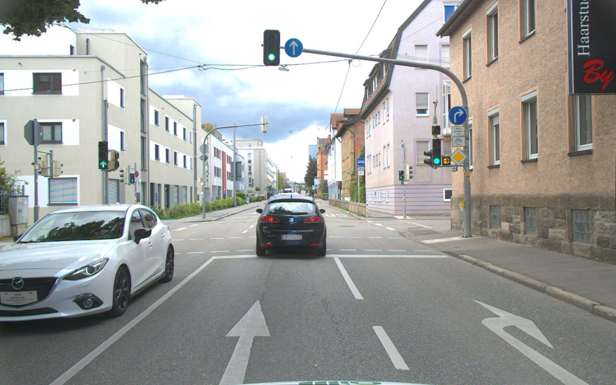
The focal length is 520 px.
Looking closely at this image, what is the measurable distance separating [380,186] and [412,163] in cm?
586

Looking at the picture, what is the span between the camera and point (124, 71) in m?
36.8

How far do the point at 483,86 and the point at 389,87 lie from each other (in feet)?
51.3

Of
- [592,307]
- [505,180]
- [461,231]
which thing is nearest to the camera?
[592,307]

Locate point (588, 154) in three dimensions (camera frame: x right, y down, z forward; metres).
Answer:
(5.64, -0.67, 10.59)

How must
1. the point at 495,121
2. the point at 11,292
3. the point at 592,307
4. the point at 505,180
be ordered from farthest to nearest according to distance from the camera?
the point at 495,121 > the point at 505,180 > the point at 592,307 > the point at 11,292

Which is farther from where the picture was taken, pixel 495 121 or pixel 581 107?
pixel 495 121

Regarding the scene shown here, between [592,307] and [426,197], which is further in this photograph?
[426,197]

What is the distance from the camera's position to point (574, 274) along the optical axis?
8.88 metres

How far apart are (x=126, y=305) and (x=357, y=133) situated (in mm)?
50805

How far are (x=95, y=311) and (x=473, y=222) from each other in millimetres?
13395

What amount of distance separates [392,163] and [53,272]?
27.2 m

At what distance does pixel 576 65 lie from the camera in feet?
30.2

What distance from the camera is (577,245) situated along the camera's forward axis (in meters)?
11.0

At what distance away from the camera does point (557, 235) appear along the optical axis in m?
11.9

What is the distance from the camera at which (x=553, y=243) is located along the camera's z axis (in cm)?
1206

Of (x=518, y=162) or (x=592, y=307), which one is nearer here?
(x=592, y=307)

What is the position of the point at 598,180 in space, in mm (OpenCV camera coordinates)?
(5657, -163, 10258)

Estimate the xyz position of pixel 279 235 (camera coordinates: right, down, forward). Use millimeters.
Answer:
(-766, 1012, 11857)

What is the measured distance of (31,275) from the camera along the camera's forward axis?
6424mm

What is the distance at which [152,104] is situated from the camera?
4356 centimetres

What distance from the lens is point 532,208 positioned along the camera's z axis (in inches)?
521

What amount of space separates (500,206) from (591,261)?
5221 millimetres
